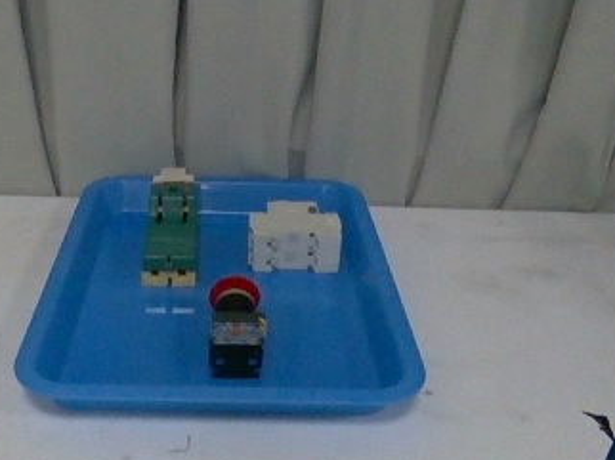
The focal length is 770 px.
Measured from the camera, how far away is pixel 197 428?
46.9 centimetres

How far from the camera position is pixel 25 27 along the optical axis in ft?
2.127

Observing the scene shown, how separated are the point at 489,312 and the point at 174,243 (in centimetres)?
25.7

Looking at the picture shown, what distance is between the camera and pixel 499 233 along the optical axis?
0.745m

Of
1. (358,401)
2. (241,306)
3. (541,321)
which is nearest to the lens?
(358,401)

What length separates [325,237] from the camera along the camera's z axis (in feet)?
2.082

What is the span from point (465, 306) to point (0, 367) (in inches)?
14.14

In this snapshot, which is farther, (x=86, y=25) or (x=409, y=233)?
(x=409, y=233)

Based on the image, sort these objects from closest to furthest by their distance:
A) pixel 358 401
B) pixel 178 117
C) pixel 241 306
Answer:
1. pixel 358 401
2. pixel 241 306
3. pixel 178 117

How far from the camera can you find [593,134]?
73.6 cm

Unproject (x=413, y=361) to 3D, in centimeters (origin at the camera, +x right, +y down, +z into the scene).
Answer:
(6.7, 8.5, 49.9)

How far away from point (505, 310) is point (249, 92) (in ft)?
0.941

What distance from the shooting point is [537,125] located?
73.2cm

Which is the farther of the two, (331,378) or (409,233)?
(409,233)

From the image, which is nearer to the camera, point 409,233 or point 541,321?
point 541,321

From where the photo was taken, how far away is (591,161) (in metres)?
0.755

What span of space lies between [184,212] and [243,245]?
6.3cm

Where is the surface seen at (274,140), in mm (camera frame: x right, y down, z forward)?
(-32, -83, 717)

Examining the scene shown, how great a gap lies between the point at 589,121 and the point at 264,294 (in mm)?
344

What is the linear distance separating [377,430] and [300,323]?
0.396 feet

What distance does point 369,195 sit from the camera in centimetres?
76.3

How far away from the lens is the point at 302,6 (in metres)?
0.648

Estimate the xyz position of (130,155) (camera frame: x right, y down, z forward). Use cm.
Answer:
(-16.7, -7.0, 71.1)
